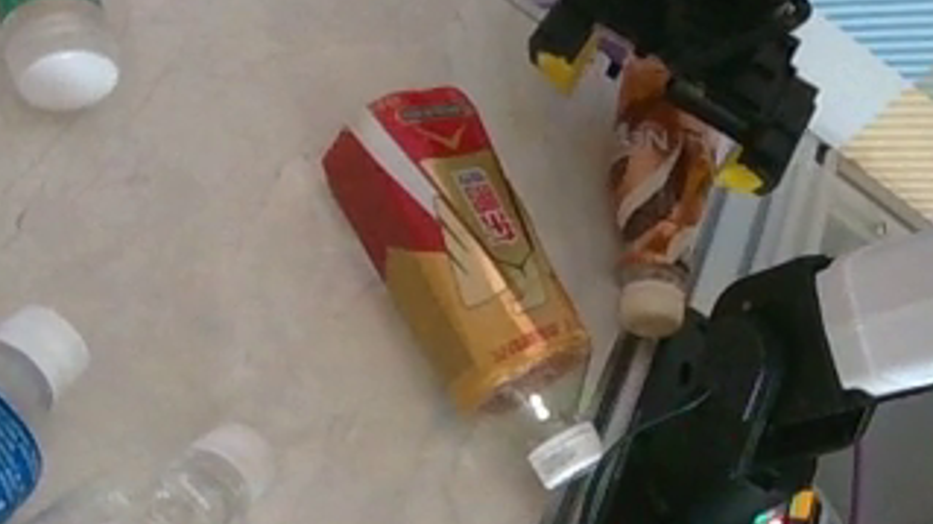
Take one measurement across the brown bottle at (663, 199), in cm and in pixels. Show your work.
Real size ≈ 11.9 cm
Edge pixels: (649, 338), (674, 105)
Apparent size = sqrt((674 - 649)^2 + (338 - 105)^2) = 234 px
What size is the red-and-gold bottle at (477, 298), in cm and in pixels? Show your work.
Real size ≈ 18.3 cm
Edge pixels: (378, 99), (569, 482)
Apparent size = sqrt((569 - 378)^2 + (482 - 99)^2) = 428 px
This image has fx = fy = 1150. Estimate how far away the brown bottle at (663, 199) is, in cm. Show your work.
Depth = focal length * real size / apparent size = 1150 * 11.9 / 234 = 58.5 cm
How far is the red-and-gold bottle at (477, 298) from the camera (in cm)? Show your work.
Depth = focal length * real size / apparent size = 1150 * 18.3 / 428 = 49.2 cm
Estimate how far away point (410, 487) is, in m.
0.479
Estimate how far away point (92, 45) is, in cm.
45.1
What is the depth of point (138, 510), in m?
0.391
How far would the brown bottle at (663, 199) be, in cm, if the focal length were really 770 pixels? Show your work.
Depth = focal length * real size / apparent size = 770 * 11.9 / 234 = 39.2 cm
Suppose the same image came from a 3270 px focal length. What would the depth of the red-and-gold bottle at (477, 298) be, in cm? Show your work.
Depth = focal length * real size / apparent size = 3270 * 18.3 / 428 = 139.8 cm
